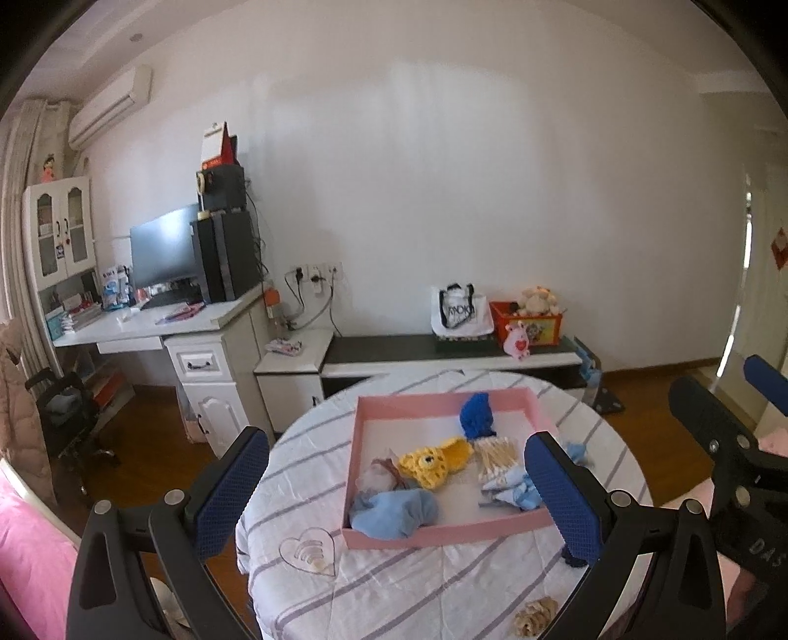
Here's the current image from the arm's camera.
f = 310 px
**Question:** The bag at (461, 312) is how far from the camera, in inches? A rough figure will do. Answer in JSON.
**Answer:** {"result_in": 59}

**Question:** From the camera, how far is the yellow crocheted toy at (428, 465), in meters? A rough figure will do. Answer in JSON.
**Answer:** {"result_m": 0.38}

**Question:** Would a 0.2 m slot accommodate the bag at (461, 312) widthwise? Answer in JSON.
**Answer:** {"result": false}

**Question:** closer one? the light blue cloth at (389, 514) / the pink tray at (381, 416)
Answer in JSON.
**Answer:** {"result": "light blue cloth"}

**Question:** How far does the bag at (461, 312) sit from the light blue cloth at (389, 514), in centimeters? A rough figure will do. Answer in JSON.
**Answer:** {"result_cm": 130}

